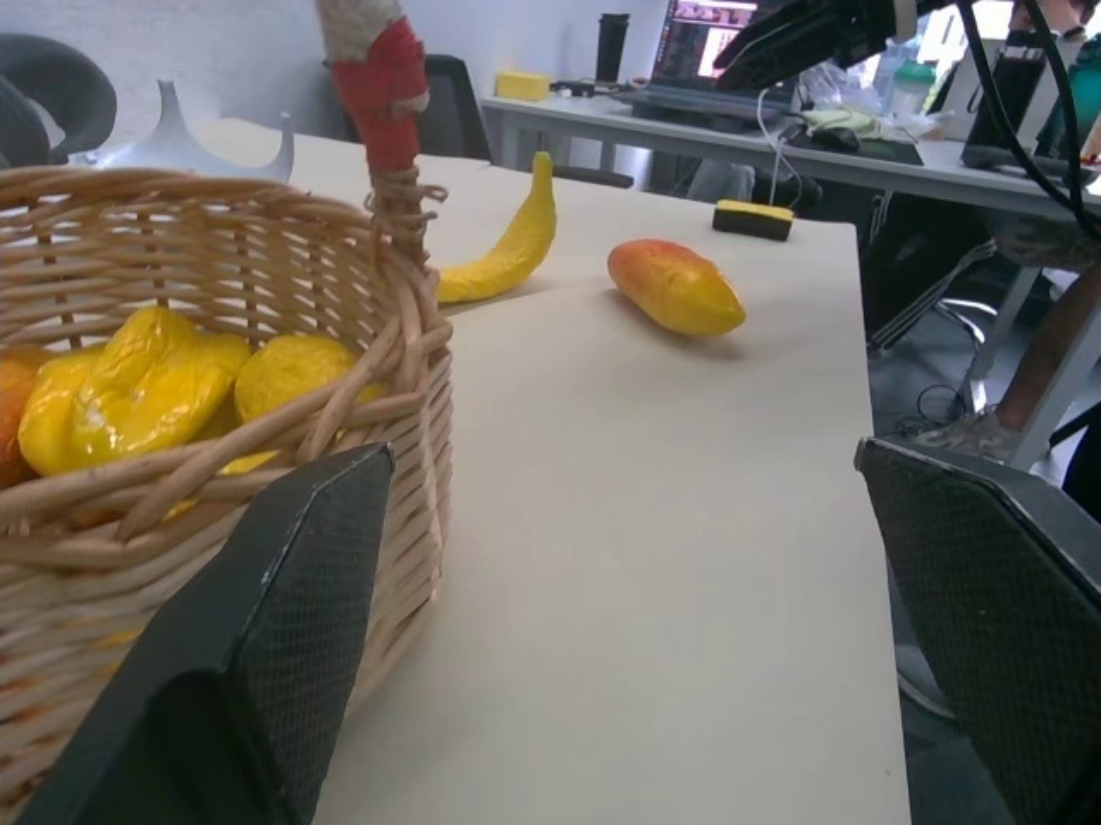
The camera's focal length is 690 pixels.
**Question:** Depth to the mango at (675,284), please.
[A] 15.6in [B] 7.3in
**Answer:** A

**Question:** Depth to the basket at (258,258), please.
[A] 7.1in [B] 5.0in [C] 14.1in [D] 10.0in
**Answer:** D

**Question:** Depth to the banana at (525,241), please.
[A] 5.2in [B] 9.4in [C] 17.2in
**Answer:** C

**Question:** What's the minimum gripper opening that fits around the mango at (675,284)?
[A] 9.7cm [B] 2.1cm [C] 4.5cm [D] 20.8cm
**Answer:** C

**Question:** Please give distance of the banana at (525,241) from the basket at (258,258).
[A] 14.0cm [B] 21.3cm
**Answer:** B

